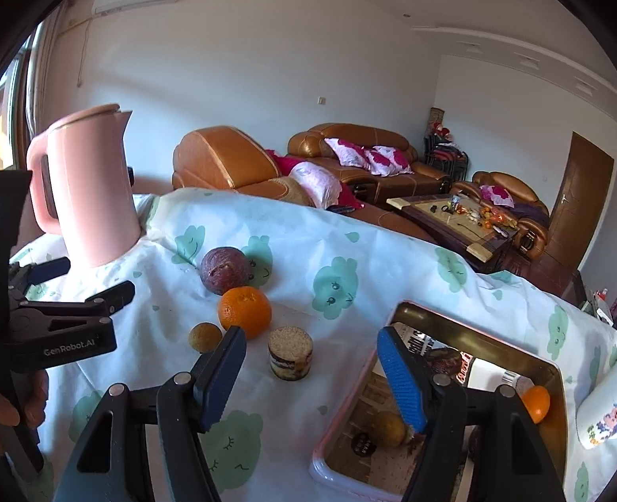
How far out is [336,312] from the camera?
223 millimetres

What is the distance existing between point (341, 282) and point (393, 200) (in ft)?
4.99

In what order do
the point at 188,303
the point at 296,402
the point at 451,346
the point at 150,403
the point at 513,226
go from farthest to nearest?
the point at 513,226, the point at 188,303, the point at 451,346, the point at 296,402, the point at 150,403

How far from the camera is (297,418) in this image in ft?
0.46

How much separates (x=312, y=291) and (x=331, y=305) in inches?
0.98

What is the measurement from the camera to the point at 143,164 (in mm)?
1721

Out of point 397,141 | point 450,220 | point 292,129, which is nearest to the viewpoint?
point 450,220

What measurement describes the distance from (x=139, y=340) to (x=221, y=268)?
0.11m

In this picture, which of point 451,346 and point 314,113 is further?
point 314,113

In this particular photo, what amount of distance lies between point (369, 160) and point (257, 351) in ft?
8.14

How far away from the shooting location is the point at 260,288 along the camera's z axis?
25.2cm

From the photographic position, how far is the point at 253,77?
6.169 ft

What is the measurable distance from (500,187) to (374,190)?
2217mm

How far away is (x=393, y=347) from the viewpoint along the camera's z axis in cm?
9.2

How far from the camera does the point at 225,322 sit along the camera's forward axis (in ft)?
0.61

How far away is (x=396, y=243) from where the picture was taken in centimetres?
23.7

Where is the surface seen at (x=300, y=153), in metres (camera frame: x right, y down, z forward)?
(-0.081, -0.998, 2.341)

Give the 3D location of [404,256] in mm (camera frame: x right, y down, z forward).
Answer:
(96, 5, 229)

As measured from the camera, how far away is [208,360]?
0.265ft

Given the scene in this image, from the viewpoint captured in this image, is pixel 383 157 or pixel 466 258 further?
pixel 383 157

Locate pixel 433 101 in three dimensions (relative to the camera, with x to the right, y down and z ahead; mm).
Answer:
(2296, -2820, 3441)

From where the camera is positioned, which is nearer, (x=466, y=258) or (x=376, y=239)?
(x=376, y=239)

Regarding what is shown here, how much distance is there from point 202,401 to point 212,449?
0.329 feet
